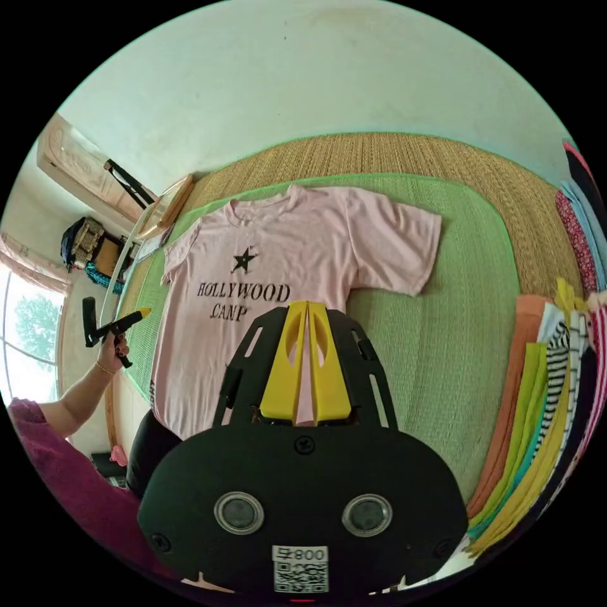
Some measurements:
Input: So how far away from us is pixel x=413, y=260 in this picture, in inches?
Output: That's 11.2 inches.
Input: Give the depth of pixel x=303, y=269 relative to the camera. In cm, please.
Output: I'd estimate 36.0 centimetres.
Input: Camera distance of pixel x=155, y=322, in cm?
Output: Approximately 52.4 centimetres.
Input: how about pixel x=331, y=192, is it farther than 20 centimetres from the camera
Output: yep
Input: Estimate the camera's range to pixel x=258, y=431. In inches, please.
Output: 1.9 inches or so.
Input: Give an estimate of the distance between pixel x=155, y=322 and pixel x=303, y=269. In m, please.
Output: I'd say 0.598 metres.
